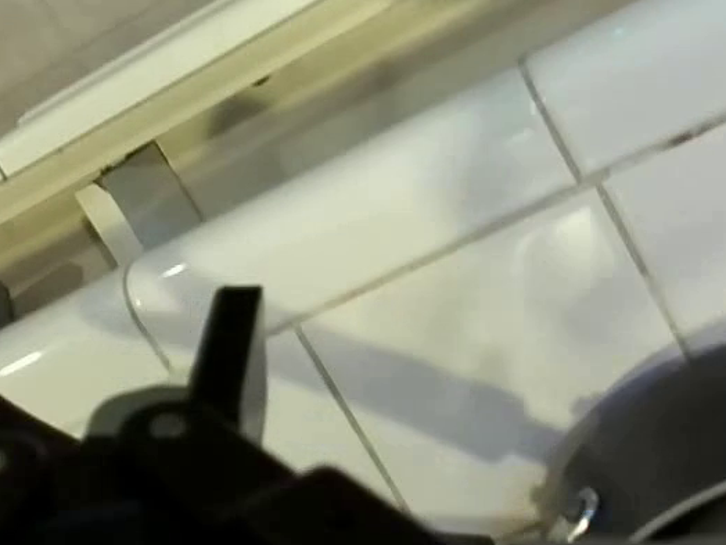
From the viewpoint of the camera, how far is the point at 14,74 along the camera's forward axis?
135.6 cm

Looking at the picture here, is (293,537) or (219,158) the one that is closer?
(293,537)

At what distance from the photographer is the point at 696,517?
0.921 feet

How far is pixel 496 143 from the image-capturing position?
313 mm

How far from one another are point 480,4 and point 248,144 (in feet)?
0.451

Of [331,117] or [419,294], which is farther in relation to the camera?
[331,117]

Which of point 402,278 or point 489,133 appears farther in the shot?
point 402,278

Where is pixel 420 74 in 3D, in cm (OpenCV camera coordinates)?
(2.8, -9.6, 48.7)

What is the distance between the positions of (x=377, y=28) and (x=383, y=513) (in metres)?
0.409

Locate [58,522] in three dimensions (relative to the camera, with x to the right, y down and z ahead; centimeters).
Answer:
(-3.3, 2.7, 11.1)

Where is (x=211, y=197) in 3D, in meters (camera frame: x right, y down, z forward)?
(-0.080, -0.040, 0.536)

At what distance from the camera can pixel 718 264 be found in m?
0.320

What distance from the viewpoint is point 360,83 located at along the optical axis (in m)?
0.494

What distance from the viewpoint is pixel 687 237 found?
31.8cm

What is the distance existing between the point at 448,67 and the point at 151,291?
20.2cm

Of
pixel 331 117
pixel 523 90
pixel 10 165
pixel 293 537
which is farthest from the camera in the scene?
pixel 331 117

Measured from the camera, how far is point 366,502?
9.6cm

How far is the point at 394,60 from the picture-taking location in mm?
487

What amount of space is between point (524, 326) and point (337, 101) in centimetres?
20.2

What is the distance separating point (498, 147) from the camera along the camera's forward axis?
1.028 ft

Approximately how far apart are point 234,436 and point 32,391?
0.285m

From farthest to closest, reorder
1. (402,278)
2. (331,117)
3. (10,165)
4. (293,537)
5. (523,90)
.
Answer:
(331,117) → (10,165) → (402,278) → (523,90) → (293,537)

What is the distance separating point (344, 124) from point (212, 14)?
0.140 m
